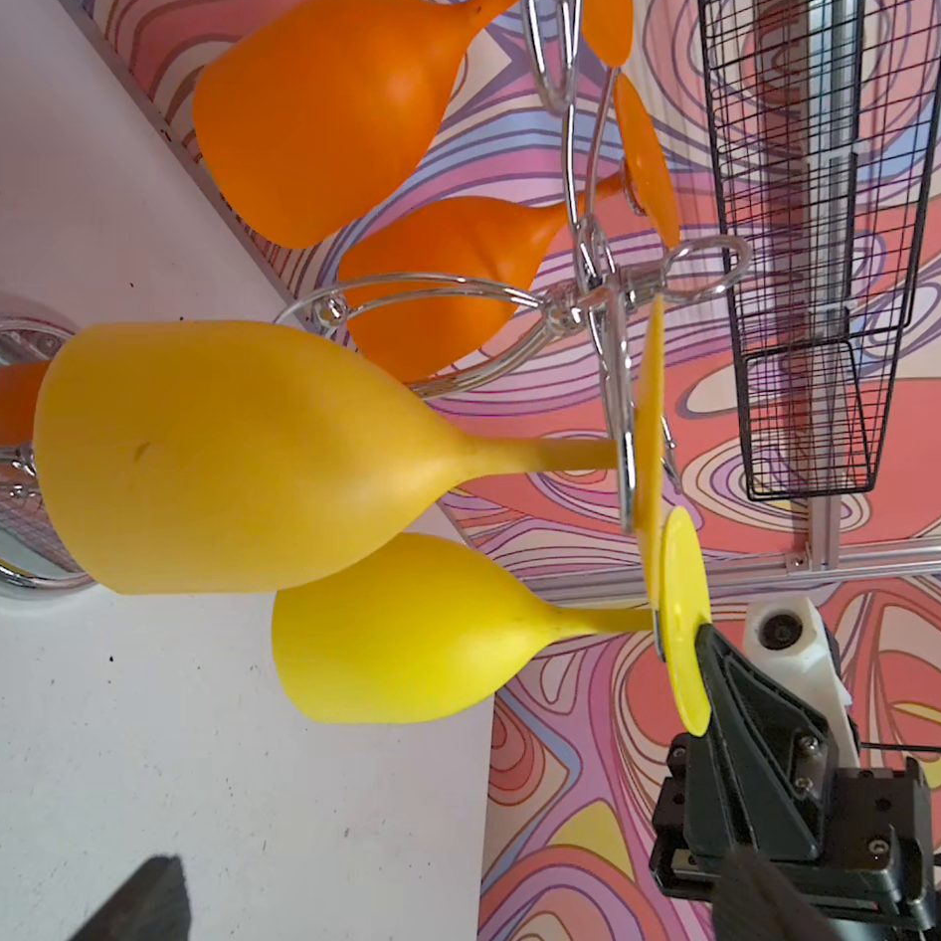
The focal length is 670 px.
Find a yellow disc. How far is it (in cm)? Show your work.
Pixel: (683, 604)
Endpoints: (677, 507), (689, 732)
Apparent size = √((689 − 677)² + (732 − 507)²) = 225 px
Actual size ≈ 7.7 cm
Depth = focal length × actual size ÷ apparent size = 670 × 7.7 ÷ 225 = 22.9 cm
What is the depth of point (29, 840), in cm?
35.1
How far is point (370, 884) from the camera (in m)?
0.623
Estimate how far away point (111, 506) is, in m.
0.169
